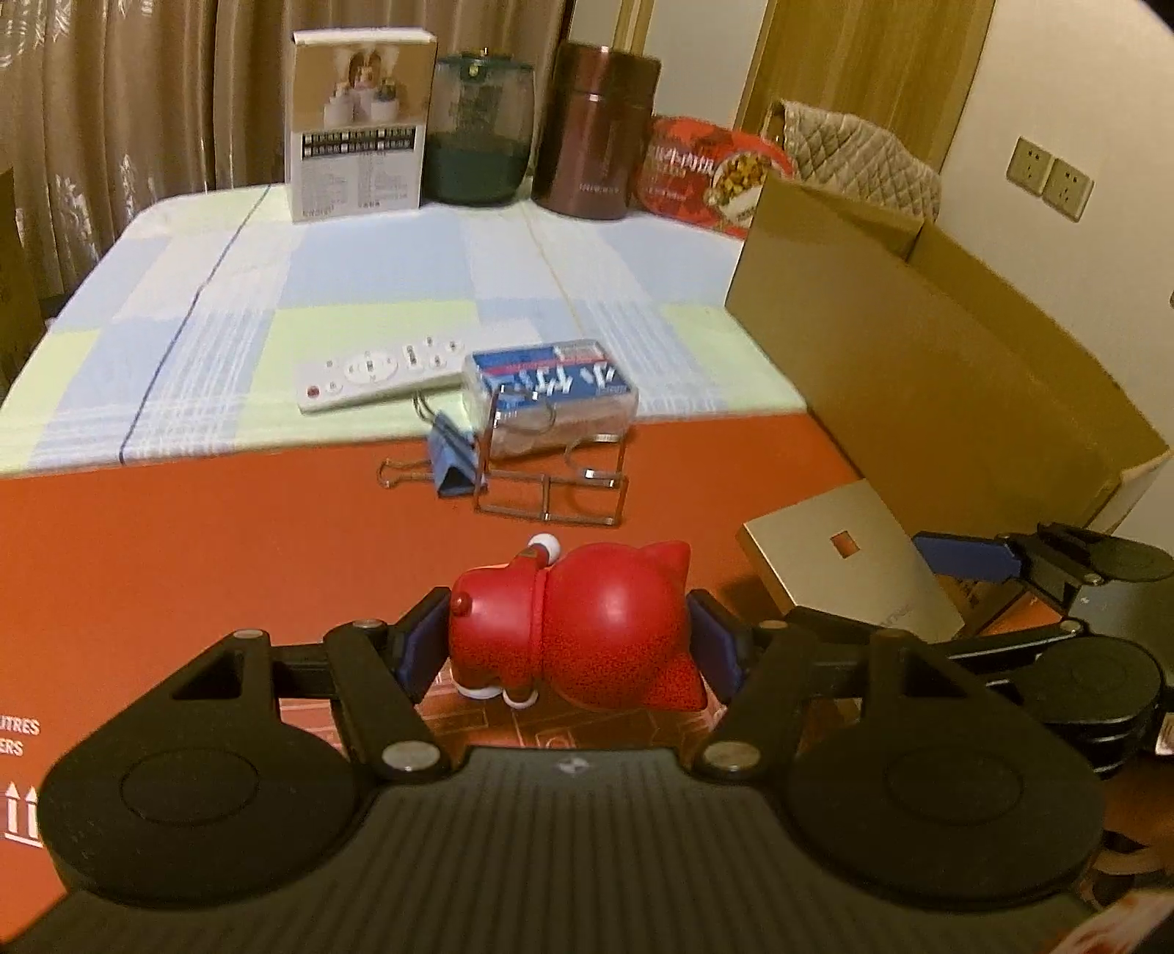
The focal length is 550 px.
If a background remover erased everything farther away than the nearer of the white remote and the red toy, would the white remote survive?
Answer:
no
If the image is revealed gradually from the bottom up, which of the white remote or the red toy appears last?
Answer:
the white remote
